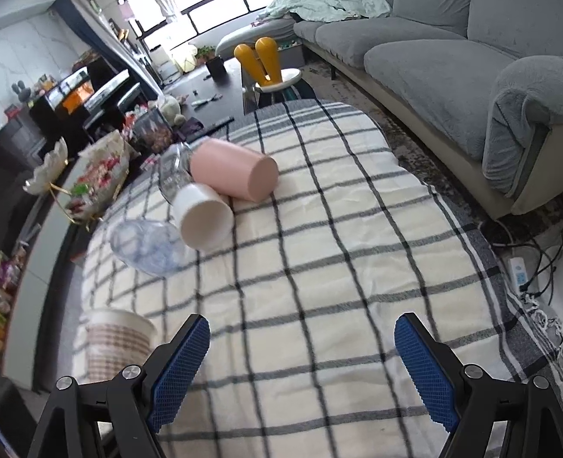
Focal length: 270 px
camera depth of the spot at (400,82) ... 687 mm.
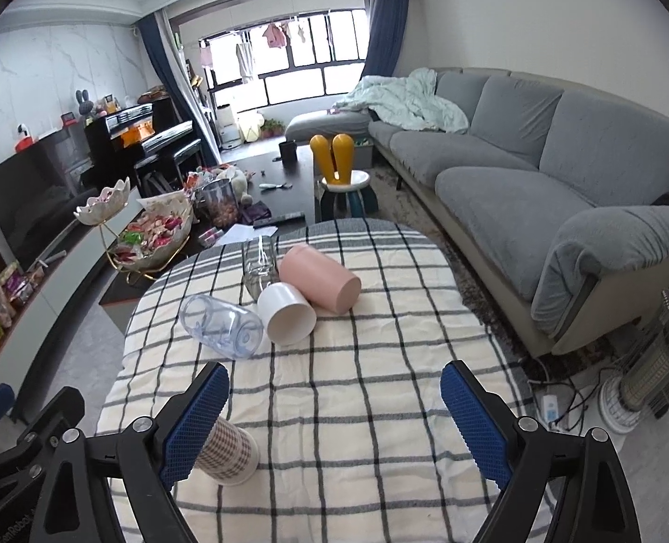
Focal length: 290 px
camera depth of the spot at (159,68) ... 2255 mm.
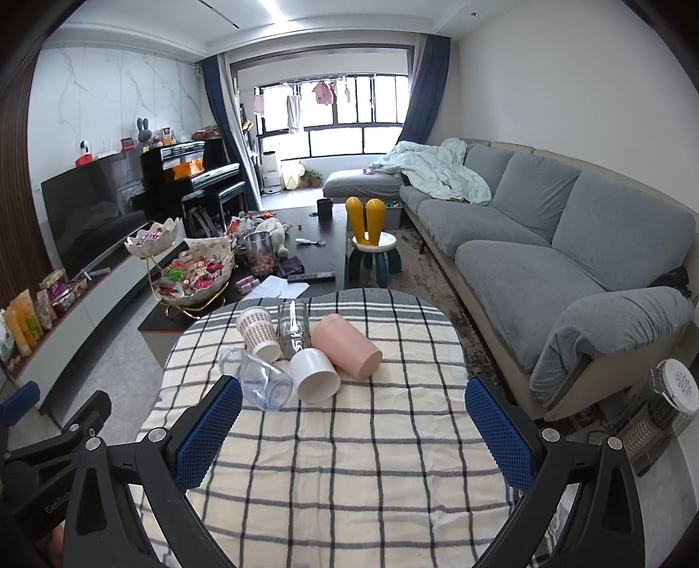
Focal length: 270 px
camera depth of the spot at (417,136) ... 2785 mm.
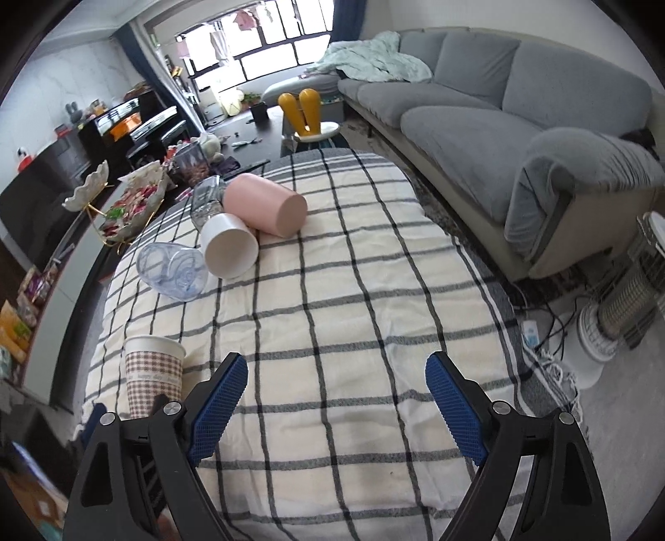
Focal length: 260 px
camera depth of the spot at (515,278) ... 568 mm.
